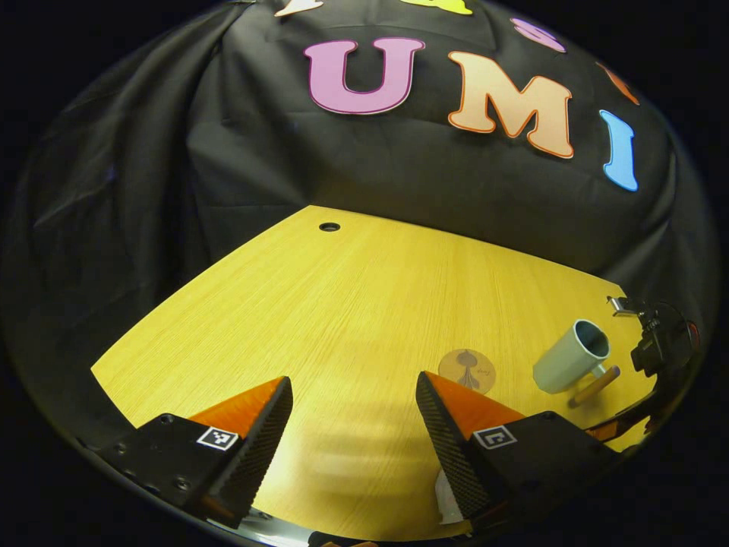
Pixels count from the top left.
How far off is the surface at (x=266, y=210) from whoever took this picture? 66.2 cm
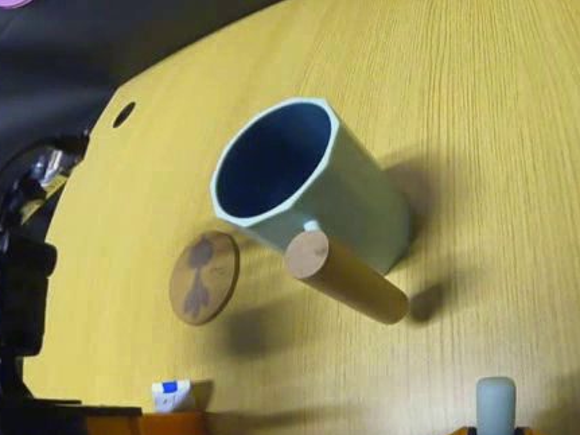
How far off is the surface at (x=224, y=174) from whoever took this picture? 23.0 cm
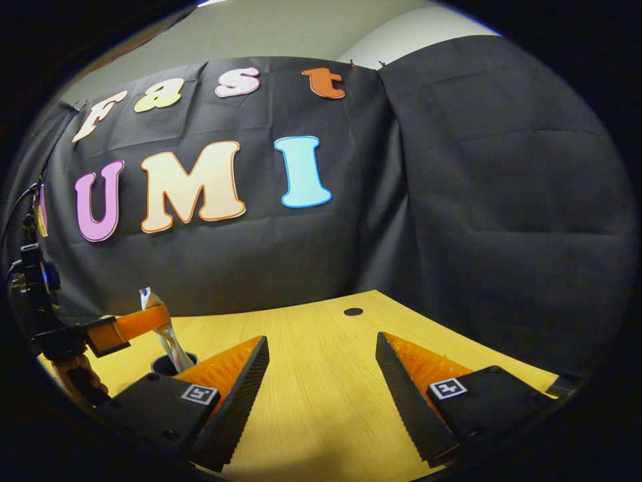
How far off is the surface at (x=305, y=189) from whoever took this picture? 64.0 cm
